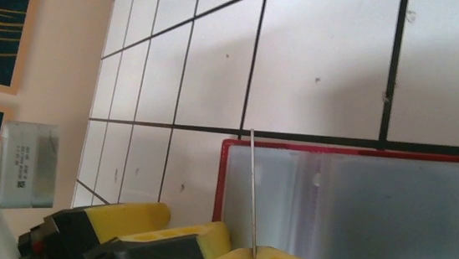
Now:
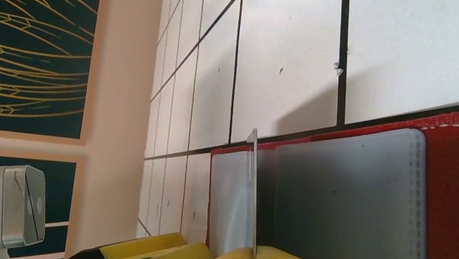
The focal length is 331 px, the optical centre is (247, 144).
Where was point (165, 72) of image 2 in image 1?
[130, 33]
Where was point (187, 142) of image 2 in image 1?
[172, 116]
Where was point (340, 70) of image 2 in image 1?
[387, 99]
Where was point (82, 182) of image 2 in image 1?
hidden
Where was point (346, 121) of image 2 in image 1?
[388, 139]
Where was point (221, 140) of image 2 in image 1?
[229, 125]
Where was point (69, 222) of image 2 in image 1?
out of view
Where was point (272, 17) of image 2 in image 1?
[307, 28]
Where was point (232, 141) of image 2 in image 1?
[245, 128]
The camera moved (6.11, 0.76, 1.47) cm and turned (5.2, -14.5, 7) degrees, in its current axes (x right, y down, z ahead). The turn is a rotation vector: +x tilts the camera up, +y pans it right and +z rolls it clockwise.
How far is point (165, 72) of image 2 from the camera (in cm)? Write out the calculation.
In image 1: (130, 33)
Lens distortion: small
With the camera's turn undone = (130, 33) rotated by (-5.2, 14.5, -7) degrees = (210, 80)
Disparity in x = 210 - 165 = 45 px
Pixels from centre = 210 - 247 = -37 px
Depth = (focal length × move right - pixels from centre × move ahead) / disparity = (331 × 6.11 - (-37) × 1.47) / 45 = (2022.41 - (-54.39)) / 45 = 2076.8 / 45 = 46.2 cm
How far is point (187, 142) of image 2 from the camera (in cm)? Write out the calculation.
In image 1: (172, 116)
Lens distortion: small
With the camera's turn undone = (172, 116) rotated by (-5.2, 14.5, -7) degrees = (256, 151)
Disparity in x = 256 - 187 = 69 px
Pixels from centre = 256 - 247 = 9 px
Depth = (focal length × move right - pixels from centre × move ahead) / disparity = (331 × 6.11 - 9 × 1.47) / 69 = (2022.41 - 13.23) / 69 = 2009.18 / 69 = 29.1 cm
